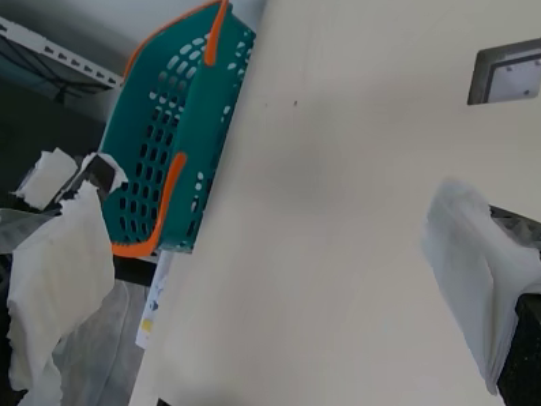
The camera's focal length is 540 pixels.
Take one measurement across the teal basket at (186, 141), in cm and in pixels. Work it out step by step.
Physical size ~ 38.7 cm
Edges: (130, 257), (203, 4)
Size in the image = sqrt((203 - 130)**2 + (257 - 4)**2) = 263 px
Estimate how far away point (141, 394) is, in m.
0.86
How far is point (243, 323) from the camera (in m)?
0.58
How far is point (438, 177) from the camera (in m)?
0.45
